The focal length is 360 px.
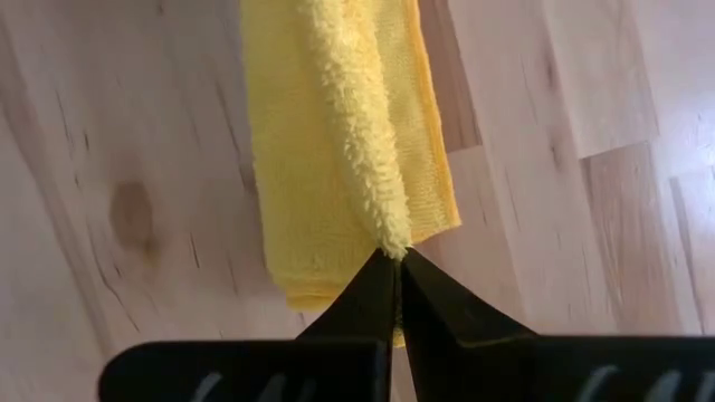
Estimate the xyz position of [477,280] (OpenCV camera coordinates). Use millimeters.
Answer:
(49, 34, 156)

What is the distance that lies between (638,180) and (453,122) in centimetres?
9.0

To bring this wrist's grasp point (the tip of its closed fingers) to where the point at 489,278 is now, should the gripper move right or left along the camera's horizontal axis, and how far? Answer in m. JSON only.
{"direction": "right", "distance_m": 0.044}

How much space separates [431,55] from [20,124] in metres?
0.157

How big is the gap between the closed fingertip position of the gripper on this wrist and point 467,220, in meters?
0.056

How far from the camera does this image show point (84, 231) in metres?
0.136

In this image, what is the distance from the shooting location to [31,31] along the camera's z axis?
13.2 cm

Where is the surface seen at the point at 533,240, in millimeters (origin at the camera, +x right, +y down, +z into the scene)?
(74, 17, 158)

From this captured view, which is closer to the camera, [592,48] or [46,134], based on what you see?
[46,134]

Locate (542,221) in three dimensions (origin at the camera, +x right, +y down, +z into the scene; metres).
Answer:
(0.078, 0.008, 0.157)

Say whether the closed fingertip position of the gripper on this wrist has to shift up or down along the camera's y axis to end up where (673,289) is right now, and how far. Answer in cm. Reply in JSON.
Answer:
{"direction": "down", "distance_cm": 2.2}

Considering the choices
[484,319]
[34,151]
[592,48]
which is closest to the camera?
[484,319]

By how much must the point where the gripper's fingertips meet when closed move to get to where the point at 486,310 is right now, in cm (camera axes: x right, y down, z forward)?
(1.2, 0.2, -4.2)

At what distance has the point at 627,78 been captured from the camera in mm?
156

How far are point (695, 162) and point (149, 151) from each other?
234mm

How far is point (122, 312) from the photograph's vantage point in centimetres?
14.0

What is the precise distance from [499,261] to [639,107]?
92mm

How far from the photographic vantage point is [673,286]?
0.551 ft

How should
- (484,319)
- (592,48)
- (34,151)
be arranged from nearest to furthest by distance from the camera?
(484,319)
(34,151)
(592,48)

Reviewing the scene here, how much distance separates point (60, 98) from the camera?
133mm

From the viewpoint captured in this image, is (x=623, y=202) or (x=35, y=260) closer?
(x=35, y=260)

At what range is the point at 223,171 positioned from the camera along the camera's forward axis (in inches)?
5.51

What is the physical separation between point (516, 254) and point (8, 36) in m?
0.214

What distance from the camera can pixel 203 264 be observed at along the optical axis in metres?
0.142

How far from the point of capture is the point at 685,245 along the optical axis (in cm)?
16.7

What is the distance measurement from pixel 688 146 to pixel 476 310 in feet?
0.540

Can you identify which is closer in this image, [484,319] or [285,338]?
[484,319]
